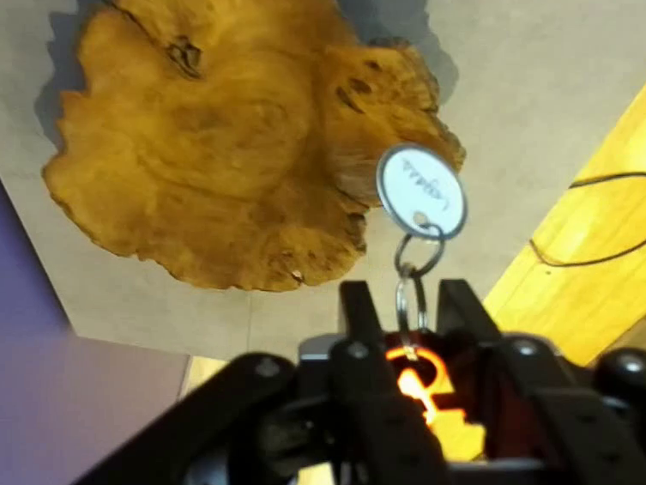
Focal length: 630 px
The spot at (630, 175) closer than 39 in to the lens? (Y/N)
N
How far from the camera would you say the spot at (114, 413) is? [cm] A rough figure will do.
Roughly 94 cm from the viewpoint.
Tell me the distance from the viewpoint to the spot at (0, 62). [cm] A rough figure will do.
41 cm, roughly.
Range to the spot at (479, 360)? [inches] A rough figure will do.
The spot at (479, 360) sits about 5 in away.
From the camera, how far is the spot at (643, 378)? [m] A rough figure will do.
The spot at (643, 378) sits about 0.12 m away.
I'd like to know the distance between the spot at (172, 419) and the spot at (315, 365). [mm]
Best guess: 36 mm.
